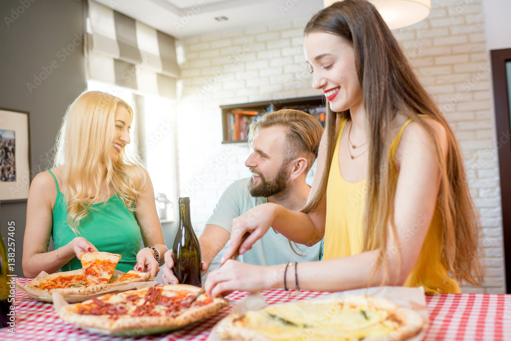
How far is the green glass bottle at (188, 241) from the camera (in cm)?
124.4
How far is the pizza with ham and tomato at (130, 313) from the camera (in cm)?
85.0
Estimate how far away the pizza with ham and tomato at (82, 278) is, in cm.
124.2
